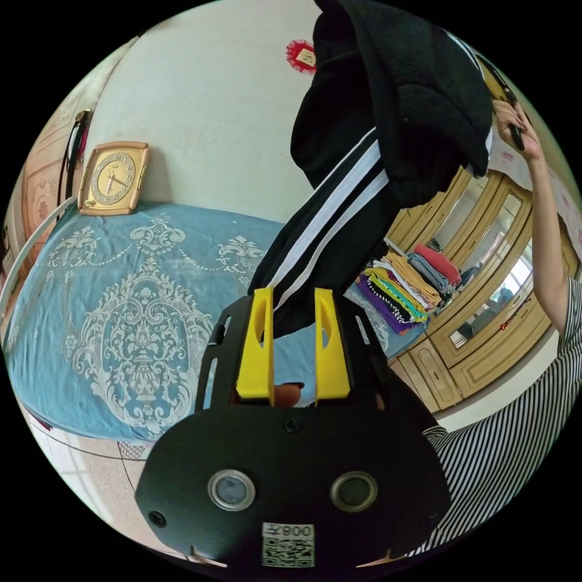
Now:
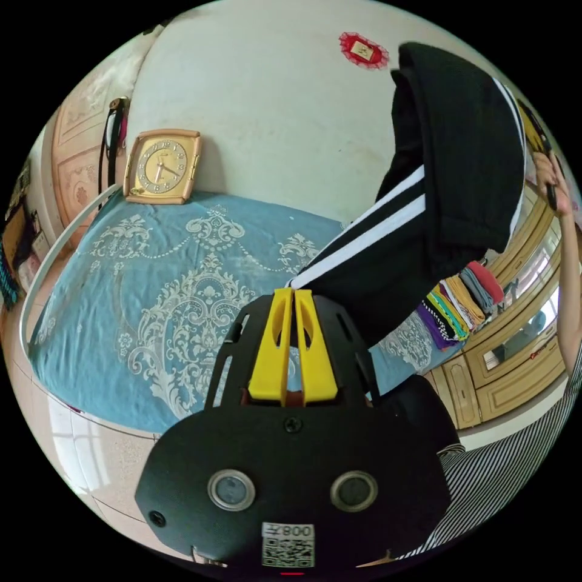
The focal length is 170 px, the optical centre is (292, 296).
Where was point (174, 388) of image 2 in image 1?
[111, 385]
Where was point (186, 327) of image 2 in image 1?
[122, 327]
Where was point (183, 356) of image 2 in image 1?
[118, 354]
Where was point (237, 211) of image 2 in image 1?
[179, 218]
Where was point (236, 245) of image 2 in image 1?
[175, 249]
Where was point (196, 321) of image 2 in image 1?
[131, 320]
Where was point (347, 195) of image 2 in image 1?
[289, 197]
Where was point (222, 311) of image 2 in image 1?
[156, 310]
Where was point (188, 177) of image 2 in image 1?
[135, 187]
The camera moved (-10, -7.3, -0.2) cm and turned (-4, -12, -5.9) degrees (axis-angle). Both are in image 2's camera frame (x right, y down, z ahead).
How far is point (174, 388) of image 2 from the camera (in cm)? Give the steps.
Match in image 1: (111, 385)
Lens distortion: too large to triangulate
Depth ≈ 31.5 cm
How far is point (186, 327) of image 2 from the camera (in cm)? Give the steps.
Match in image 1: (122, 327)
Lens distortion: too large to triangulate
Depth ≈ 41.8 cm
